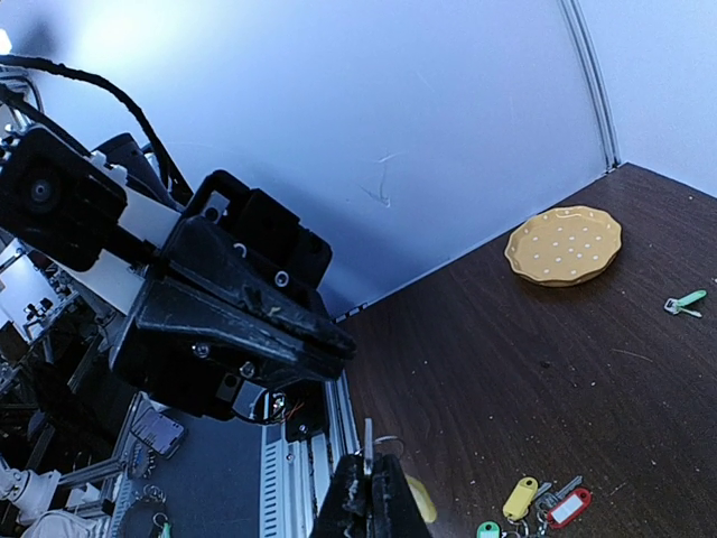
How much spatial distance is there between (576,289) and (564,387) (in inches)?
6.49

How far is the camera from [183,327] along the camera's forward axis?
0.111 m

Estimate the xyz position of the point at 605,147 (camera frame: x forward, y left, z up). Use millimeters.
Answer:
(695, -533, 261)

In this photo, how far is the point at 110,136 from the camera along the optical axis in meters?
0.552

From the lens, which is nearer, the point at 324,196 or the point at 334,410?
the point at 334,410

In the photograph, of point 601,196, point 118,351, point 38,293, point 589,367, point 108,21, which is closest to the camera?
point 118,351

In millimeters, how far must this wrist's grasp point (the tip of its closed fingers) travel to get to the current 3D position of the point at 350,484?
19

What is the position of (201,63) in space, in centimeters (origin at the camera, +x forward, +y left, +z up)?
(53.2, 27.0, 33.6)

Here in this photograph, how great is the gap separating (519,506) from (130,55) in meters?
0.832

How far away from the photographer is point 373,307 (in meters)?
0.692

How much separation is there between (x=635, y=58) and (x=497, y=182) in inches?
14.72

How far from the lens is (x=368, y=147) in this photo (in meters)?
0.646

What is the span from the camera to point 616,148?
680 mm

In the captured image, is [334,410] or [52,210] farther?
[334,410]

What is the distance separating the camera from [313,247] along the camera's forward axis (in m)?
0.177

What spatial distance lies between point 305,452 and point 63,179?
0.480 meters

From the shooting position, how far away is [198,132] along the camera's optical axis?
0.585 metres

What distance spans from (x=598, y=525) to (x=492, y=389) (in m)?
0.215

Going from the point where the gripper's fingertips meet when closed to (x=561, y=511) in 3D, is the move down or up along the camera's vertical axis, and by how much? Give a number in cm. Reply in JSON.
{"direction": "down", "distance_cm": 17.6}

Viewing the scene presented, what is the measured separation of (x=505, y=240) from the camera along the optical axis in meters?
0.660

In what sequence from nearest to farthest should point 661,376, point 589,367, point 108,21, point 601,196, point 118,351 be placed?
1. point 118,351
2. point 661,376
3. point 589,367
4. point 108,21
5. point 601,196

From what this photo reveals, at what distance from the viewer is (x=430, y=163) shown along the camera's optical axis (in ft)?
2.215

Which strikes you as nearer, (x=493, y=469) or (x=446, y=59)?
(x=493, y=469)

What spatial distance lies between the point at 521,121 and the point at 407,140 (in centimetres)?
23.7

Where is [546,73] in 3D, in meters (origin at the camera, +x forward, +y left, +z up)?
(0.622, -0.358, 0.377)

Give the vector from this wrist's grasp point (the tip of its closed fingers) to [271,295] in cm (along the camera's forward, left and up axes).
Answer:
(0.9, 2.7, 4.7)

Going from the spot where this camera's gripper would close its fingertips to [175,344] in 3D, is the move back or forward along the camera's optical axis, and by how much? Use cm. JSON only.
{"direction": "forward", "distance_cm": 3.3}
